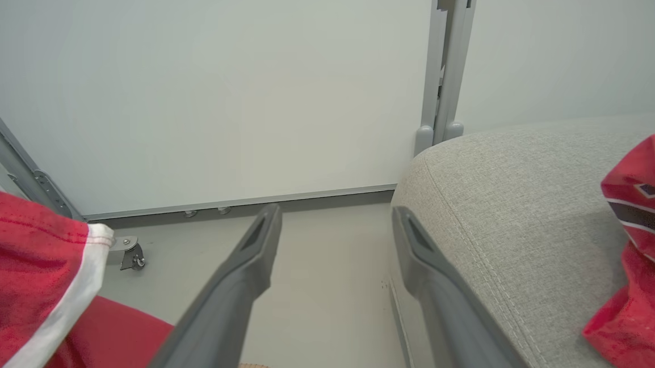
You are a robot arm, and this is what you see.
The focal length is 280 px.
Which has more distance from the camera: the point at x=444, y=38 or the point at x=137, y=243? Reply in plain English.
Ranking the point at x=137, y=243 and the point at x=444, y=38 by depth, the farther comes out as the point at x=137, y=243.
Along the viewing direction, how far away is the point at x=599, y=61? Answer in cm. Reply in plain English.
Seen from the camera, the point at x=599, y=61 lies at a depth of 57.1 cm.
Work out how far the point at x=361, y=314 is from the camera's viewpoint. Answer in cm. Reply in plain English.
The point at x=361, y=314 is at a depth of 55.3 cm.
Range to the point at x=47, y=11? Answer in cm. Reply in plain English.
Looking through the camera, the point at x=47, y=11 is about 48.3 cm away.
How much distance lies between the point at x=110, y=47 and the point at x=47, y=11, point to point? Answer in cm. Reply in plain English.
The vector from the point at x=110, y=47 to the point at x=47, y=11 has a length of 11.4 cm.
